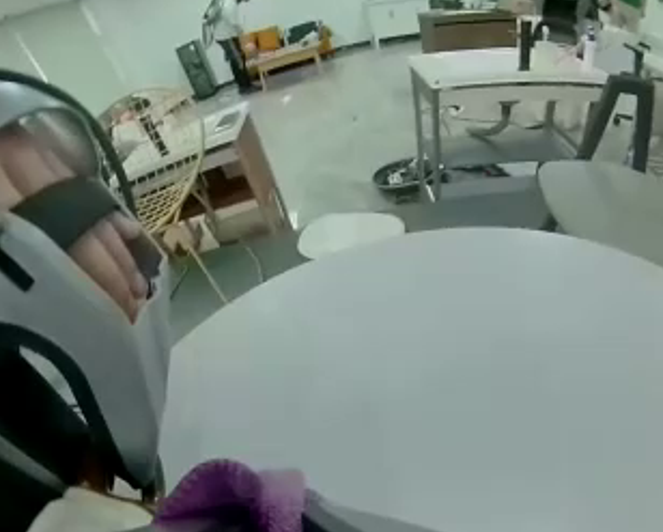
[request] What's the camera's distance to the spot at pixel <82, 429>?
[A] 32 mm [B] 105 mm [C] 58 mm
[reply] B
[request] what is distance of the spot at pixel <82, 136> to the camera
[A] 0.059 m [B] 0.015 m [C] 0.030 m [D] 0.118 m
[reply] D
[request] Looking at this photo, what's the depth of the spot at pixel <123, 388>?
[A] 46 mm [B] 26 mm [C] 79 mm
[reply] C
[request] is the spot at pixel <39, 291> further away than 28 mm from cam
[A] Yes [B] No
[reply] A
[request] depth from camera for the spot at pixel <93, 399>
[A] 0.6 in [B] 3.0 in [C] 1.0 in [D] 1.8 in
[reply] B
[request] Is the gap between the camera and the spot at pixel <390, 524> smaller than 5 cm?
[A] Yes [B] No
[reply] B
